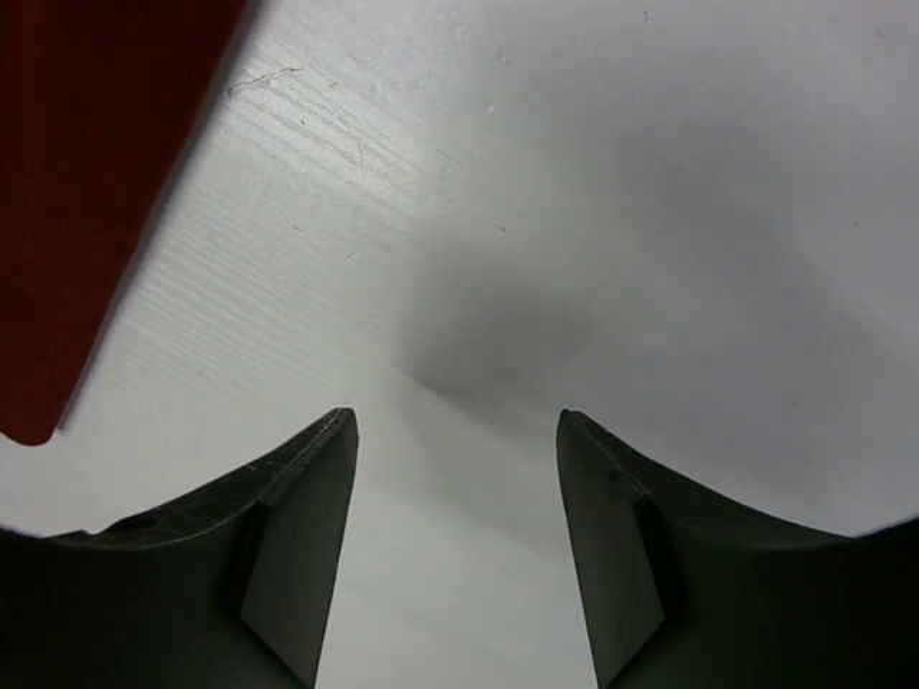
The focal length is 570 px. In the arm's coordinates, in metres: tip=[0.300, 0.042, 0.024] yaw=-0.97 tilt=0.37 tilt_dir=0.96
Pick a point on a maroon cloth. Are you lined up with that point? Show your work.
Maroon cloth: at (104, 78)
Spot straight below the gripper: (465, 377)
Offset right in the image ~ -0.085 m
Offset up in the image ~ 0.081 m
Image right, in the arm's axes = (cos(yaw), sin(yaw)) = (cos(-0.97), sin(-0.97)) = (0.565, -0.825)
Image up, in the arm's axes = (-sin(yaw), cos(yaw)) = (0.825, 0.565)
Move = offset right * image right + offset up * image up = -0.085 * (0.565, -0.825) + 0.081 * (0.825, 0.565) = (0.019, 0.116) m
New position = tip + move = (0.300, 0.042) + (0.019, 0.116) = (0.319, 0.158) m
Length of the move = sqrt(0.019**2 + 0.116**2) = 0.118 m
Lined up (within 0.02 m)? 0.118 >= 0.02, so no
